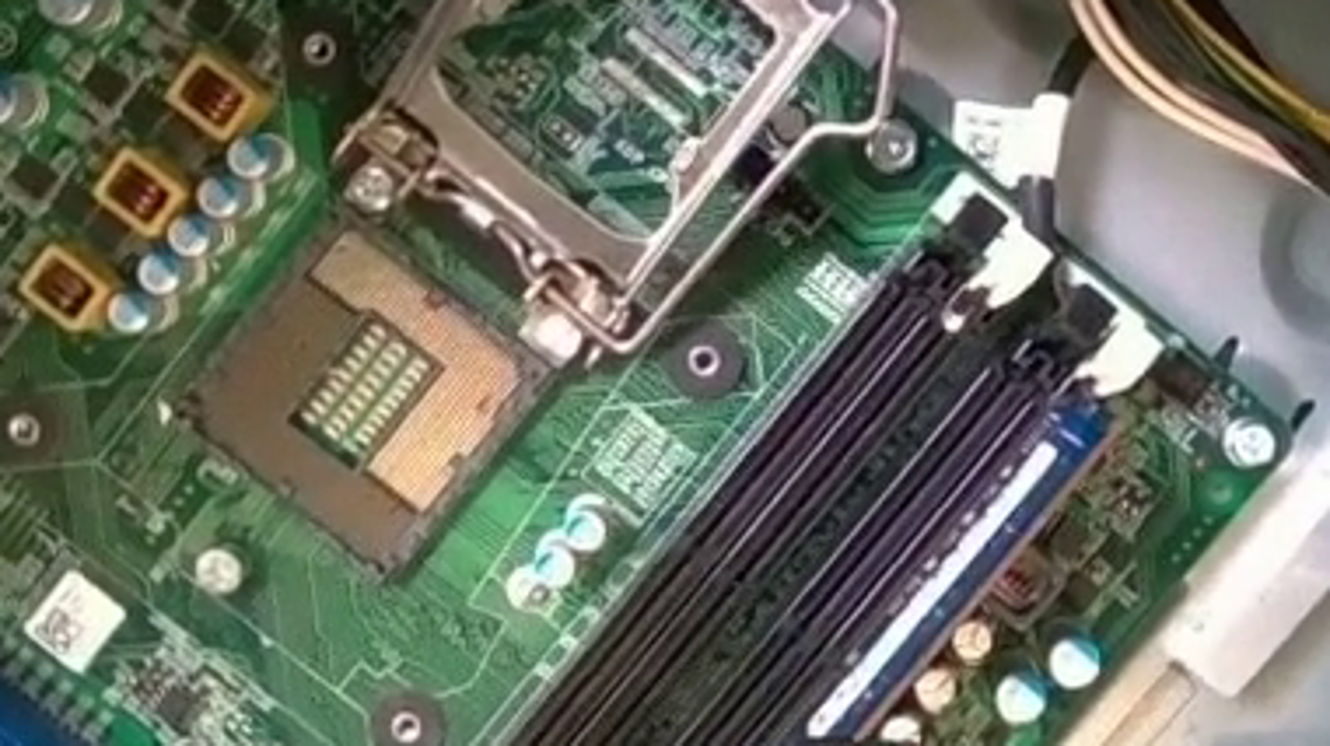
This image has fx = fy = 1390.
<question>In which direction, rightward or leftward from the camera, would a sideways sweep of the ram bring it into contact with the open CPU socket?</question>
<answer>leftward</answer>
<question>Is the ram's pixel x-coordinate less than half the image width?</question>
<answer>no</answer>
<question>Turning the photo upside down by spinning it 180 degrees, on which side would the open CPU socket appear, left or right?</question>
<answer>right</answer>
